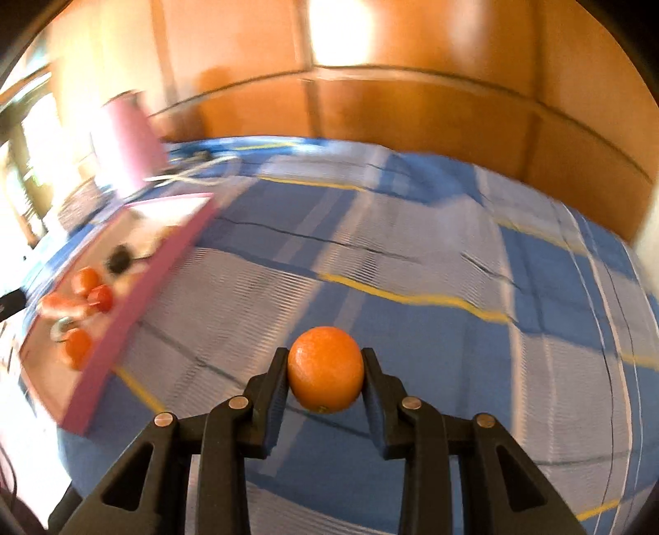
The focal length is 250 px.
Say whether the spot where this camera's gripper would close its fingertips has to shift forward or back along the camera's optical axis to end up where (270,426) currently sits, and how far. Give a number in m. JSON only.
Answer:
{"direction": "back", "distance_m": 0.056}

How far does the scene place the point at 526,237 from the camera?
0.228 m

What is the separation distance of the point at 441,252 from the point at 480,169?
22.7 cm

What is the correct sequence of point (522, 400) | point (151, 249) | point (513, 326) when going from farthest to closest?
point (151, 249) → point (513, 326) → point (522, 400)

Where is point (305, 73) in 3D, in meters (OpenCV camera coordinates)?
(-0.034, -0.379, 0.332)

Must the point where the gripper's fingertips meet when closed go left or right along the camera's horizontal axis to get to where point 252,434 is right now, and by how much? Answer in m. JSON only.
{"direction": "left", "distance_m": 0.023}

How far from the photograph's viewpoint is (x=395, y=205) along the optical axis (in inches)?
10.92

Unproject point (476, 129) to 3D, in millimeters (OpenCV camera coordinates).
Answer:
(250, -260, 301)

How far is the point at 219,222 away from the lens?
0.281 m

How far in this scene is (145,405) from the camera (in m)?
0.132

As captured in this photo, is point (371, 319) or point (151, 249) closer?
point (371, 319)

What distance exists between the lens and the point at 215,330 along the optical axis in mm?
178

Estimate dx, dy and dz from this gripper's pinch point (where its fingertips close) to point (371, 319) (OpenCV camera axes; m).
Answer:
(0.033, -0.013, 0.049)

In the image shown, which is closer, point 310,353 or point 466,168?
point 310,353

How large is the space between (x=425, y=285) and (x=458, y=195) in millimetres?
143

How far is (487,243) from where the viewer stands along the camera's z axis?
208 mm

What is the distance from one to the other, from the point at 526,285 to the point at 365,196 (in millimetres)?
211

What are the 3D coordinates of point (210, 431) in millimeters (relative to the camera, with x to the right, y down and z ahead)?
(-34, 43, 61)

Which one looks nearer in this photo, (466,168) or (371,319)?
(371,319)

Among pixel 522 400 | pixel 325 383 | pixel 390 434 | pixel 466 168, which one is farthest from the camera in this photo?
pixel 466 168

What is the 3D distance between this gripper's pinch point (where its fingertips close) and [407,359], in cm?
5.9

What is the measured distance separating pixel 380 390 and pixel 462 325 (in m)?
0.112

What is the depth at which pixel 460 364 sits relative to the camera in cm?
14.5

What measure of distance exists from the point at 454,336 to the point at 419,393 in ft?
0.165

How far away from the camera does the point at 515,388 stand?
123 mm

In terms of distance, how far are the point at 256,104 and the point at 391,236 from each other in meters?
0.407

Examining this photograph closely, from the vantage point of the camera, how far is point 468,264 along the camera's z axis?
0.190m
